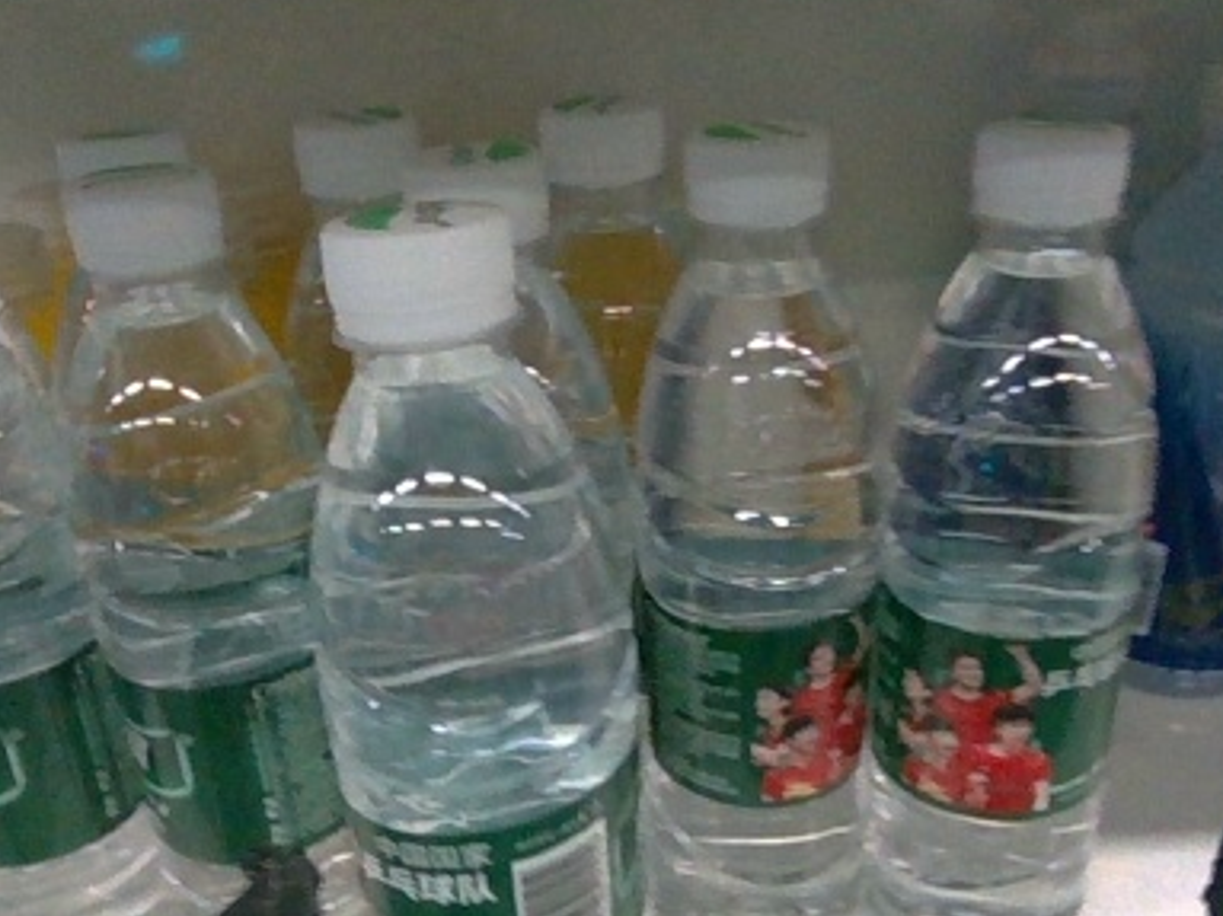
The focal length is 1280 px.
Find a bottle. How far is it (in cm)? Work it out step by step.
Pixel: (1023, 451)
Opposite edges: (887, 538), (1141, 562)
Size in the image = sqrt((1141 - 887)^2 + (562 - 538)^2) = 255 px
Physical size ≈ 6.0 cm
Depth = focal length * physical size / size in the image = 1280 * 6.0 / 255 = 30.1 cm
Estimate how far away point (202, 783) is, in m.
0.310
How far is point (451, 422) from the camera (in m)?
0.216
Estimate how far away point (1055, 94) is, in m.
0.453
